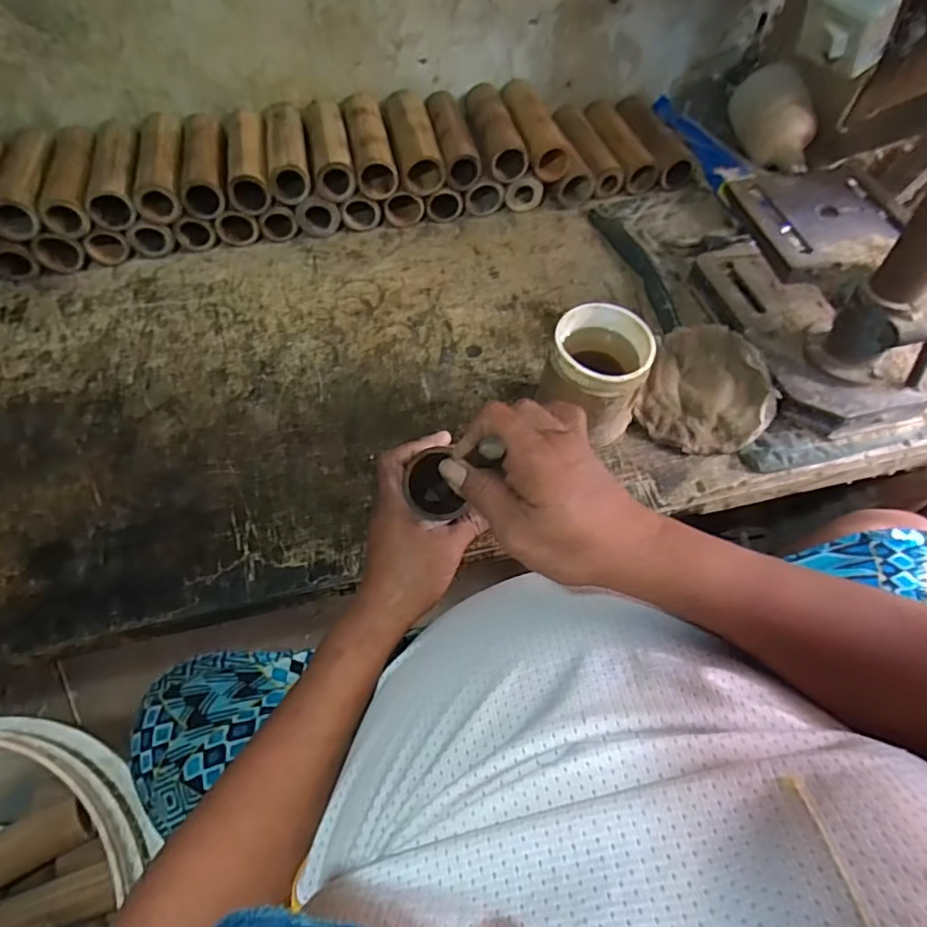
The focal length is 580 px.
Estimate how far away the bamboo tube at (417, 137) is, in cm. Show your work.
Edge pixels: (401, 90), (428, 195)
True size: about 15.3 cm
Apparent size = sqrt((428 - 401)^2 + (195 - 90)^2) = 108 px
Depth = focal length * true size / apparent size = 580 * 15.3 / 108 = 82.2 cm
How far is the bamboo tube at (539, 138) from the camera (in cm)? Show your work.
Edge pixels: (517, 79), (559, 179)
True size: about 15.9 cm
Apparent size = sqrt((559 - 517)^2 + (179 - 79)^2) = 108 px
Depth = focal length * true size / apparent size = 580 * 15.9 / 108 = 85.4 cm
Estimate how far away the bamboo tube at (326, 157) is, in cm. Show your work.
Edge pixels: (319, 99), (339, 203)
True size: about 14.5 cm
Apparent size = sqrt((339 - 319)^2 + (203 - 99)^2) = 106 px
Depth = focal length * true size / apparent size = 580 * 14.5 / 106 = 79.3 cm
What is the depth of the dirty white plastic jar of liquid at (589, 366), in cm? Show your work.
Edge pixels: (641, 318), (593, 445)
True size: about 14.2 cm
Apparent size = sqrt((641 - 593)^2 + (445 - 318)^2) = 136 px
Depth = focal length * true size / apparent size = 580 * 14.2 / 136 = 60.6 cm
